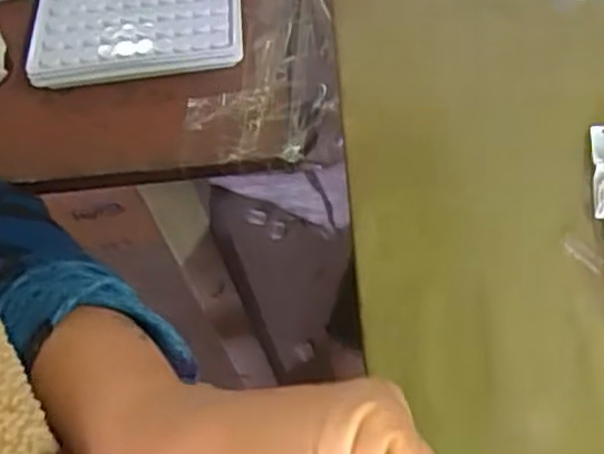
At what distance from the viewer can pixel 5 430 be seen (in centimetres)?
25.0

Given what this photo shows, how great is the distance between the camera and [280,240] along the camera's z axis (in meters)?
1.246

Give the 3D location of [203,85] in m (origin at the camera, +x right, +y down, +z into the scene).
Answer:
(-0.061, -0.091, 0.484)

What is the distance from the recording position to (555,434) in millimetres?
301

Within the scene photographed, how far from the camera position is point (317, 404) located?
0.241 metres

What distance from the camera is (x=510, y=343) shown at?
31.9cm

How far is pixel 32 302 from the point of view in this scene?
31.4cm

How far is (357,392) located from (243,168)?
23.9 cm

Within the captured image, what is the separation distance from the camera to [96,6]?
1.671 ft

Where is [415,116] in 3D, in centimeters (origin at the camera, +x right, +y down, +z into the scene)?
(6.1, -5.9, 39.1)

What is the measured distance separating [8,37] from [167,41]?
0.364 ft

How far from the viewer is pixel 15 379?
0.267 m

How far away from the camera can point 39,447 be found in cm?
25.5

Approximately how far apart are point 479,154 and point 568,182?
0.154 feet

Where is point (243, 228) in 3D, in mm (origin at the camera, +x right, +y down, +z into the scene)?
(-89, -2, 1260)

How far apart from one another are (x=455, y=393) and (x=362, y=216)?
92mm
